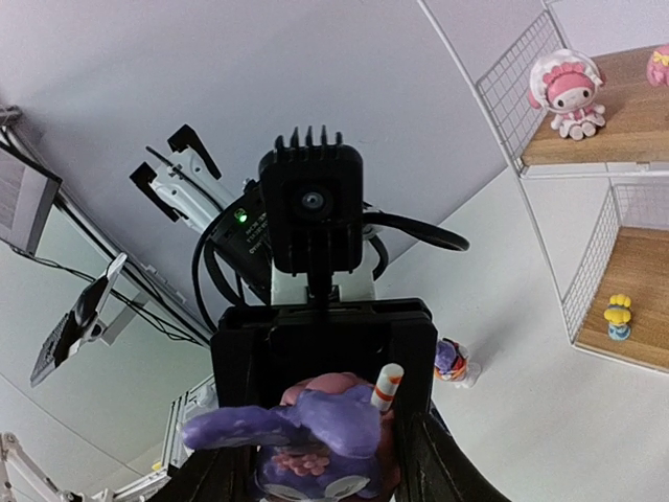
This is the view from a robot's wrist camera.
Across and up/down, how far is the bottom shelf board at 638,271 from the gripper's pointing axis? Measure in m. right: 0.377 m / down: 0.075 m
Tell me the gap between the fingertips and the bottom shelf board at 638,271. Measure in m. roughly 0.438 m
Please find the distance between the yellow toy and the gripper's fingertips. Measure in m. roughly 0.339 m
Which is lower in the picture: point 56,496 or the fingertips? point 56,496
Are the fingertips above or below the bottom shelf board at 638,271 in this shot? below
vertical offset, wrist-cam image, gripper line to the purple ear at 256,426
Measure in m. up: 0.025 m
